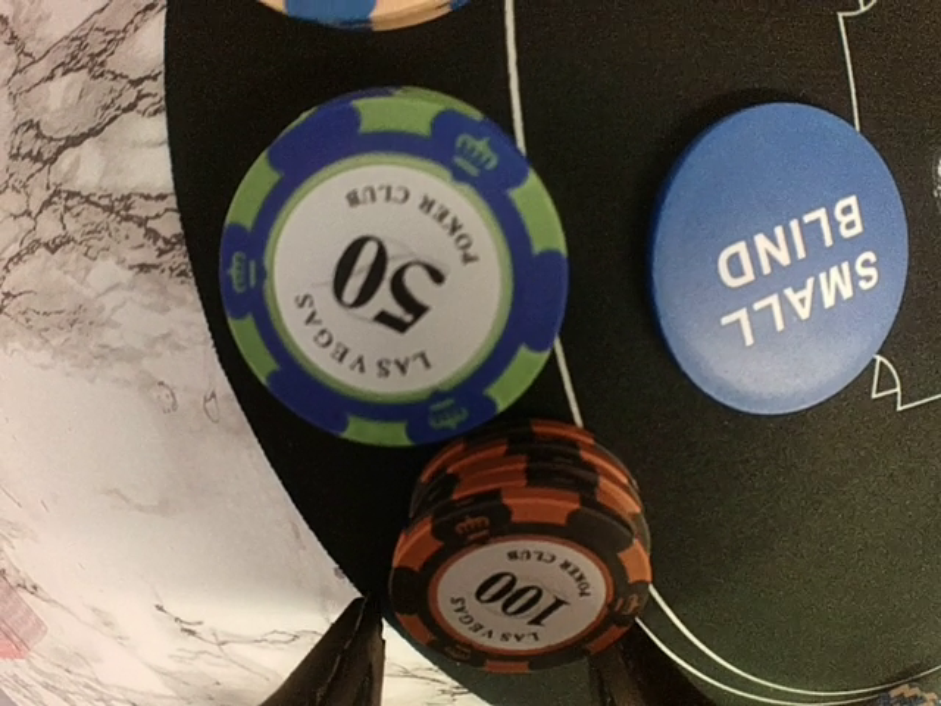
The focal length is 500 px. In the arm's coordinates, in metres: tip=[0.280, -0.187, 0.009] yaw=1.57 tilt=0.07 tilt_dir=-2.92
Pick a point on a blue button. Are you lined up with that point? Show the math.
Blue button: at (780, 265)
Going straight down, the gripper lands at: (484, 613)
Gap right in the picture: about 0.045 m
Gap up in the picture: about 0.073 m
Picture right, in the arm's axes = (cos(yaw), sin(yaw)) = (cos(1.57), sin(1.57)) = (0.001, 1.000)
Picture up, in the arm's axes = (-sin(yaw), cos(yaw)) = (-1.000, 0.001)
Move = gap right * picture right + gap up * picture up = 0.045 * (0.001, 1.000) + 0.073 * (-1.000, 0.001) = (-0.073, 0.045) m
Target = tip + move = (0.280, -0.187) + (-0.073, 0.045) = (0.207, -0.142) m
Length of the move = sqrt((-0.073)^2 + 0.045^2) = 0.086 m
Lined up (within 0.02 m)? 0.086 >= 0.02, so no
